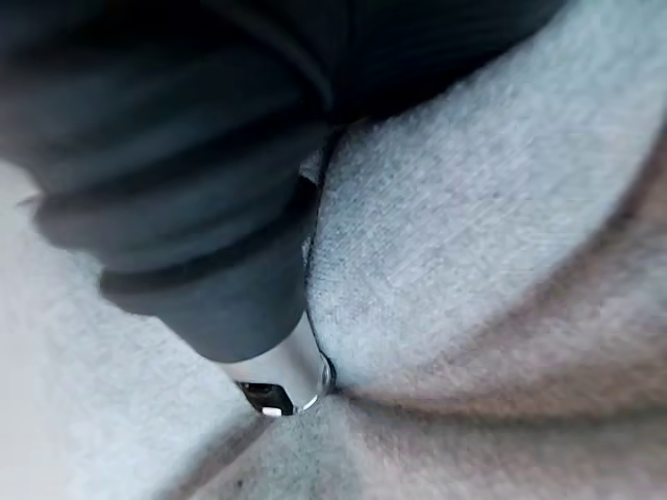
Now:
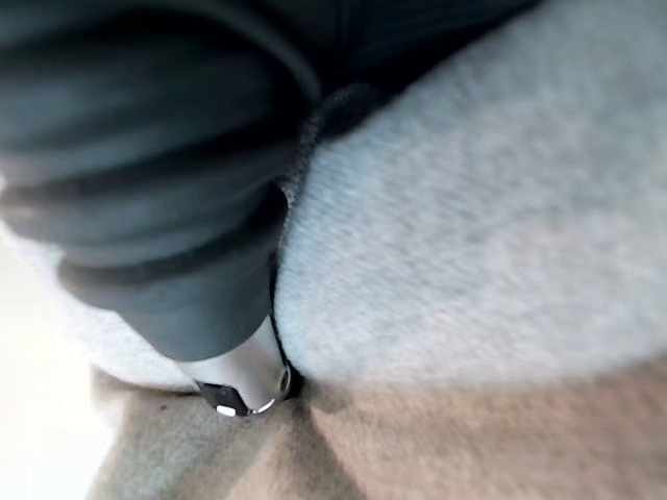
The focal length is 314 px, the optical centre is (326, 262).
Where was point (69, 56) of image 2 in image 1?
on the gripper
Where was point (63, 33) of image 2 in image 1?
on the gripper
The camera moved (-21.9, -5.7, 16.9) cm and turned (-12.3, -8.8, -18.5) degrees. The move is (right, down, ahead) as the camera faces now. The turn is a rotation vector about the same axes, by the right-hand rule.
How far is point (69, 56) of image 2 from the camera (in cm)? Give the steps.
Match in image 1: it moves with the camera, so can't triangulate
Depth ≈ 5.9 cm
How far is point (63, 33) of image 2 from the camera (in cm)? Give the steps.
Match in image 1: it moves with the camera, so can't triangulate
Depth ≈ 5.3 cm
